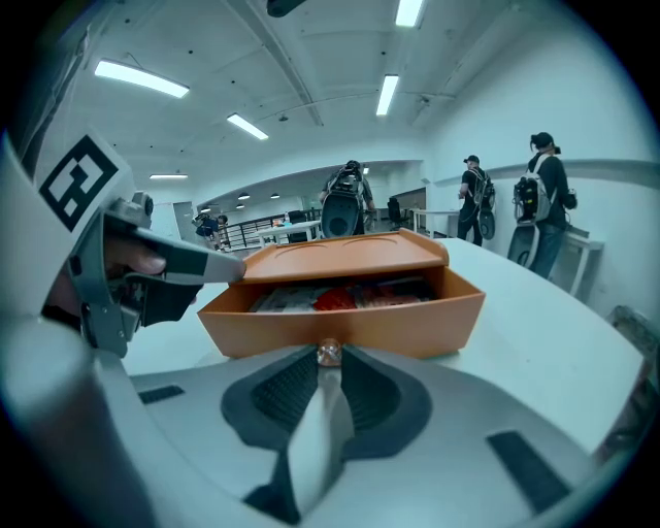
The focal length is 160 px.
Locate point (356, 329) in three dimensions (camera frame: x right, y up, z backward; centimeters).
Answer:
(1.8, -4.6, -11.0)

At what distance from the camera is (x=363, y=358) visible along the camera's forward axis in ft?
0.265

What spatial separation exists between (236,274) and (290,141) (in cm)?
476.8

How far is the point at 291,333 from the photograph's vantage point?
0.116 meters

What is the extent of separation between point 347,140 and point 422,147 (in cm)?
199.4

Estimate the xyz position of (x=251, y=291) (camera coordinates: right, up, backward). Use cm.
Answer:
(-9.9, -2.9, -17.7)

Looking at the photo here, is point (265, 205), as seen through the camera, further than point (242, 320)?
Yes

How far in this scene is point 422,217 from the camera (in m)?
4.250

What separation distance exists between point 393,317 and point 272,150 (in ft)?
16.348

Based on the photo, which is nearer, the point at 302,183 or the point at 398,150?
the point at 398,150

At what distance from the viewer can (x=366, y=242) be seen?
0.218 meters

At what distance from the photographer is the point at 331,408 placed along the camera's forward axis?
0.091 metres

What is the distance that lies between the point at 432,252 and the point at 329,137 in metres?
4.595

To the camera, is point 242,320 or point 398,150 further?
point 398,150

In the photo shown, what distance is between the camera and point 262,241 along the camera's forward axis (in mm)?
2159

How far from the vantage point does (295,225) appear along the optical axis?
2.175m

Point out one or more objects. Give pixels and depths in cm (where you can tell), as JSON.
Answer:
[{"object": "white packet", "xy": [285, 300], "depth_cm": 15.9}, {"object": "red packets", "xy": [335, 300], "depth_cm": 14.9}, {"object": "small round knob", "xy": [328, 355]}]

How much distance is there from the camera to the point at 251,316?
0.380 feet
